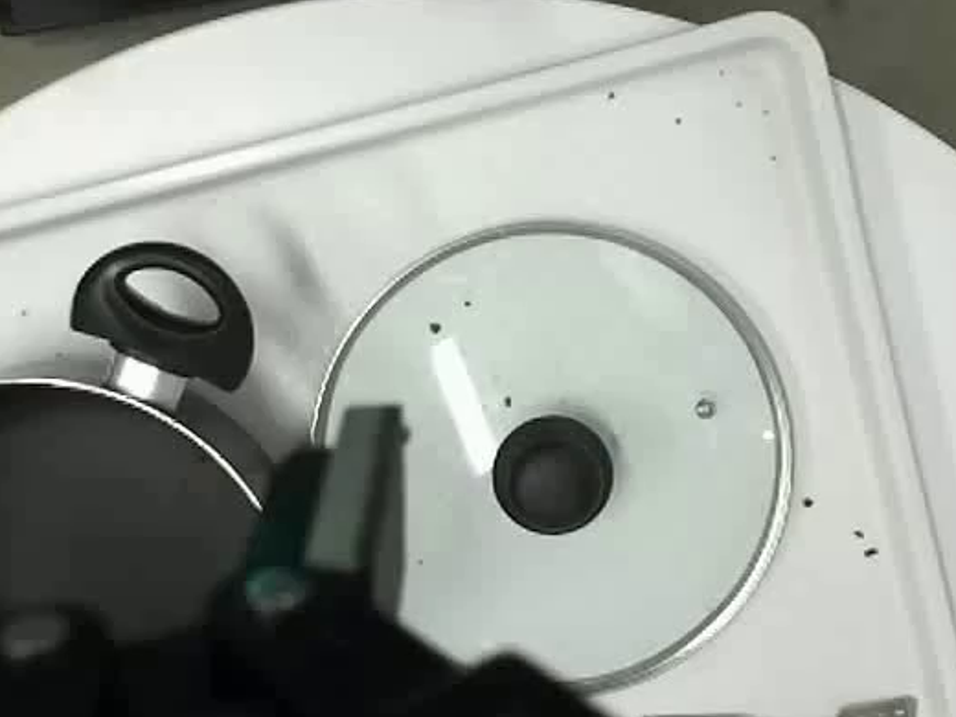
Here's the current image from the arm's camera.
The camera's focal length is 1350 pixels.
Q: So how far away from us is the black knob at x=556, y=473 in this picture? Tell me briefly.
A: About 64.4 cm from the camera.
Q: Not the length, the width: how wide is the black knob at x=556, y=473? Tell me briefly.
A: About 5.9 cm across.
